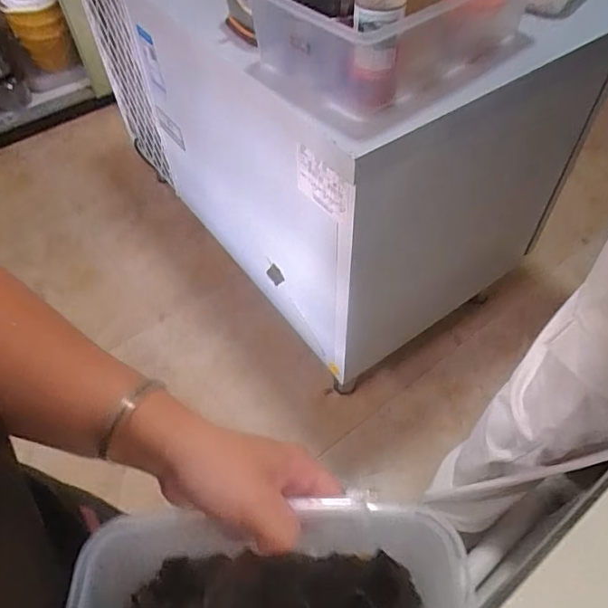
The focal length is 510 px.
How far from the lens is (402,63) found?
0.66 meters

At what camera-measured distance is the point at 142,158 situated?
1755 millimetres

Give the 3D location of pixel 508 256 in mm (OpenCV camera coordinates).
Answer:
(471, -109, 1164)

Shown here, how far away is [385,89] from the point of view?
0.66 metres

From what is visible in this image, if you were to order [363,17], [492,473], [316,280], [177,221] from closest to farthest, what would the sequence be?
[363,17]
[492,473]
[316,280]
[177,221]

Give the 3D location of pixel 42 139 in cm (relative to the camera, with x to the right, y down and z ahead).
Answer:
(-106.0, -66.5, 206.3)

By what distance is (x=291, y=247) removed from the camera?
1.06 m

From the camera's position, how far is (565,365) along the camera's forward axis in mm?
707

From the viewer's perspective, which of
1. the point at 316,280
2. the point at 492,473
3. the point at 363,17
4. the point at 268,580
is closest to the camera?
the point at 268,580

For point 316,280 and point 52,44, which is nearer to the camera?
point 316,280

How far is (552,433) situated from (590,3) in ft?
2.29

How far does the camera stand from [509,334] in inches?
51.37

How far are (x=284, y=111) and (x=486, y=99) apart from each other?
287mm

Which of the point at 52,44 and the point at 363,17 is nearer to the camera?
the point at 363,17

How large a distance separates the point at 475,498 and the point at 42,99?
2105 mm

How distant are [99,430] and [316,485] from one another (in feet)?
0.42

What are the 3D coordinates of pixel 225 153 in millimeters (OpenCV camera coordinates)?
(-167, -322, 1087)

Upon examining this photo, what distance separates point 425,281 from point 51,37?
6.370 feet

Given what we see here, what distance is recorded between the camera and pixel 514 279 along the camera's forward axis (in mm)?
1525

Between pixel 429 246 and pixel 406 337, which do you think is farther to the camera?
pixel 406 337

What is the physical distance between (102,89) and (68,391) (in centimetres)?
208.3

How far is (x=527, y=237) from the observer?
1145 millimetres

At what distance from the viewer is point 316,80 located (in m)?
0.72
